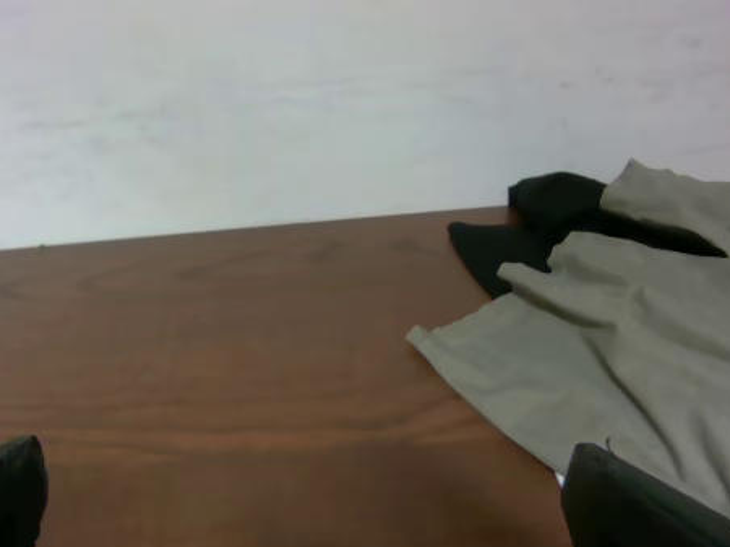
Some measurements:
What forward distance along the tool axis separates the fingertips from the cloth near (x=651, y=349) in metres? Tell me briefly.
Approximately 0.187 meters.
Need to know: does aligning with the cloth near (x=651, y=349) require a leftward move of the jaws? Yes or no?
no
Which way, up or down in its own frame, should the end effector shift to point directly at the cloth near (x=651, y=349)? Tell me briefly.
You'd move down.
